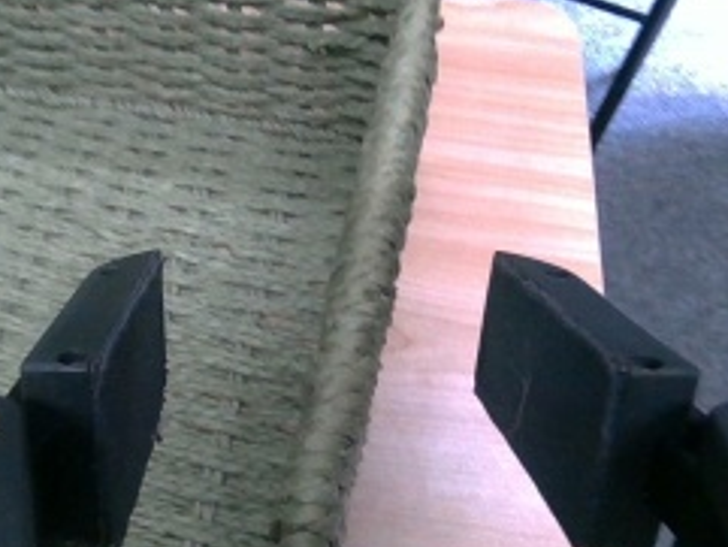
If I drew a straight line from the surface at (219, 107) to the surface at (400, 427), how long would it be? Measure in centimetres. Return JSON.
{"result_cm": 13.9}
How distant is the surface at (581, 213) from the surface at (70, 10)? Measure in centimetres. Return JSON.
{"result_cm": 19.6}
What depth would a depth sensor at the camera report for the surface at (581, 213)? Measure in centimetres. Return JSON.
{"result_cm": 25.1}
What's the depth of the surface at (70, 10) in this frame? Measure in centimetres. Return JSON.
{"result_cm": 21.8}
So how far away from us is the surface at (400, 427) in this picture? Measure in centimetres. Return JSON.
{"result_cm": 19.8}
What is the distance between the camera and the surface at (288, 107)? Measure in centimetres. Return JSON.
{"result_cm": 24.6}
